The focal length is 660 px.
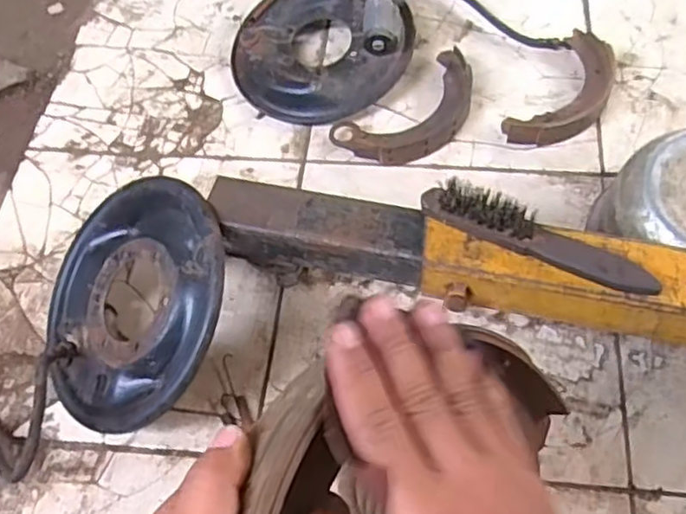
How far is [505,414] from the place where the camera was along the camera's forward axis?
0.965 feet

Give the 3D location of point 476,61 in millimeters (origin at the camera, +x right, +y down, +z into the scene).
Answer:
(196, -286, 954)

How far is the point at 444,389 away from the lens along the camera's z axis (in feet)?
0.921

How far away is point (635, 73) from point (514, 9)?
0.703ft

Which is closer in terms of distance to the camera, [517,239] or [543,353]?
[517,239]

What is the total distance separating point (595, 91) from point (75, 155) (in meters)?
0.729

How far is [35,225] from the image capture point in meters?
0.897

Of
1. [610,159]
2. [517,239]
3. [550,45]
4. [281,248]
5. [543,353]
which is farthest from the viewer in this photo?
[550,45]

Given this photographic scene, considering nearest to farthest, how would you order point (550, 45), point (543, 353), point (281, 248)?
point (281, 248)
point (543, 353)
point (550, 45)

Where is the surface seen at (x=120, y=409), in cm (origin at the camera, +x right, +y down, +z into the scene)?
(-22.8, 15.7, 69.0)

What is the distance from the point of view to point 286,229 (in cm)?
66.3

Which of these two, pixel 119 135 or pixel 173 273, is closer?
pixel 173 273

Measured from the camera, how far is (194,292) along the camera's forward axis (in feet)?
2.219

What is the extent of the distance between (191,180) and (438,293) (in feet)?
1.385

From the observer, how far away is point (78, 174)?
3.077 ft

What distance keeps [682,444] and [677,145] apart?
12.91 inches

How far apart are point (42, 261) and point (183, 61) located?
365mm

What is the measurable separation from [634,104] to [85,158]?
775 mm

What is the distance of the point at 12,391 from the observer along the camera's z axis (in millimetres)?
795

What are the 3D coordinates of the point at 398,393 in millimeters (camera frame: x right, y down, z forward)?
(23, 57, 272)

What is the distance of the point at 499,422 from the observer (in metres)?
0.288

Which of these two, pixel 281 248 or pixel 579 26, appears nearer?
pixel 281 248

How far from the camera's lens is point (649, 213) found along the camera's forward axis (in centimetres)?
68.1
